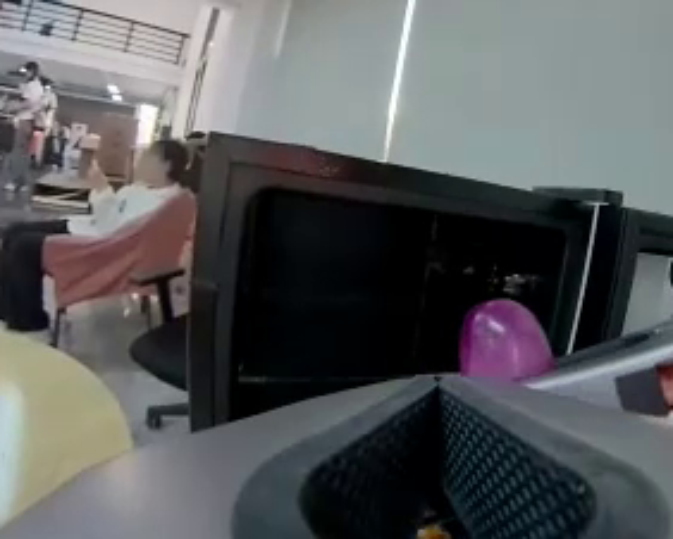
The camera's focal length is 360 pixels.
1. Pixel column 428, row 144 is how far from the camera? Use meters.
1.261 m
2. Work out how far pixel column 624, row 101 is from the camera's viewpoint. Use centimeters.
63.8 cm
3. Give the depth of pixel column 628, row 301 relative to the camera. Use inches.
11.9 in
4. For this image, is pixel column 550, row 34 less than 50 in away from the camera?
yes
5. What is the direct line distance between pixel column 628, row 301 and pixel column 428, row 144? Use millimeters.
1089 mm
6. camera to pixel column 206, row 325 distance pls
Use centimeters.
28.3 cm
